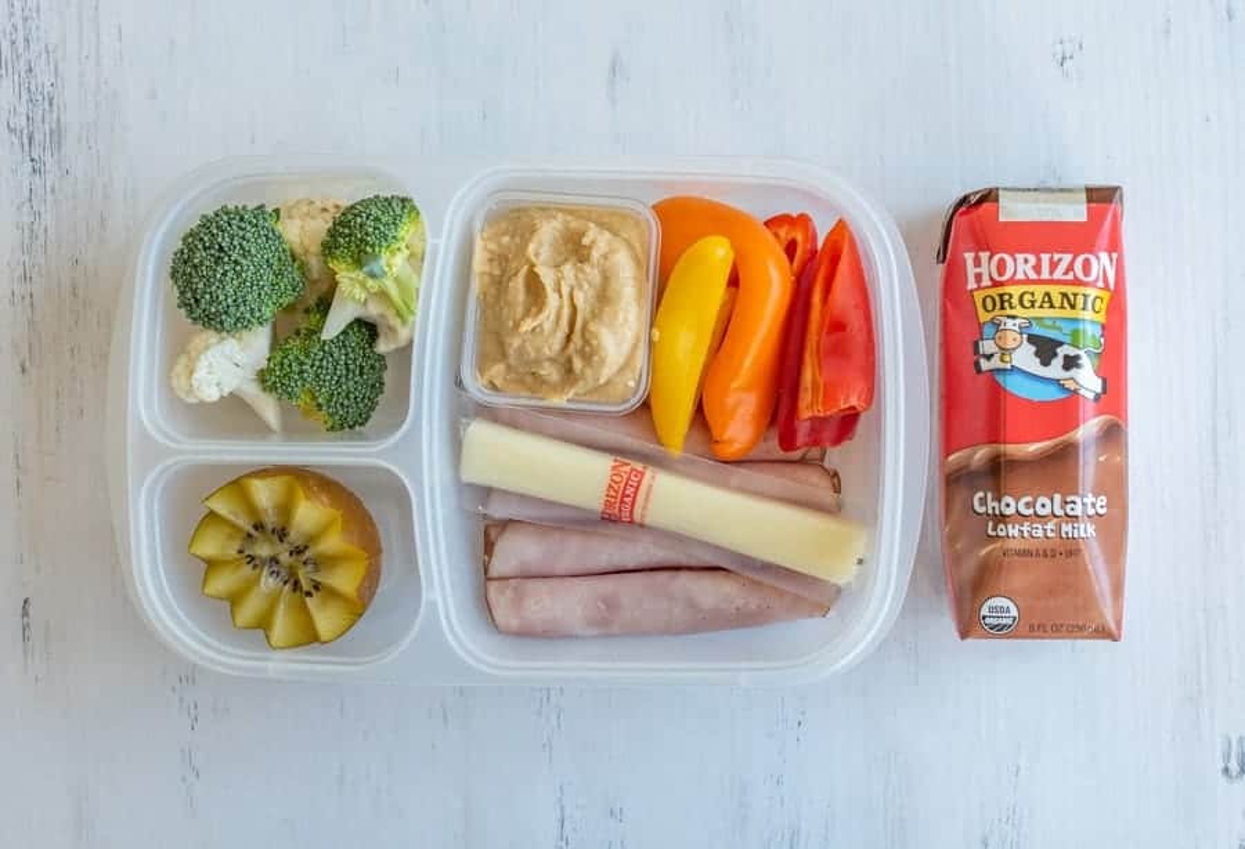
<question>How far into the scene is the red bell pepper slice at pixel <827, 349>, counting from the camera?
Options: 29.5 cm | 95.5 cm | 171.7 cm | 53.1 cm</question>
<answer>53.1 cm</answer>
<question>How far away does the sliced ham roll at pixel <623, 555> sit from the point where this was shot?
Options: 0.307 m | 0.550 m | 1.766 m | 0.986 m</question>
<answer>0.550 m</answer>
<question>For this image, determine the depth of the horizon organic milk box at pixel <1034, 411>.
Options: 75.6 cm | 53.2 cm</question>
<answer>53.2 cm</answer>
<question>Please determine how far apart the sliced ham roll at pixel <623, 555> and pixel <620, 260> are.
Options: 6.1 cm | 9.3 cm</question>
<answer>9.3 cm</answer>
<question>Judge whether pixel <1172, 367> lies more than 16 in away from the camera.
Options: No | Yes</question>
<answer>Yes</answer>
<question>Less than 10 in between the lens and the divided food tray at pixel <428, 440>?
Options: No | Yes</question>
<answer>No</answer>
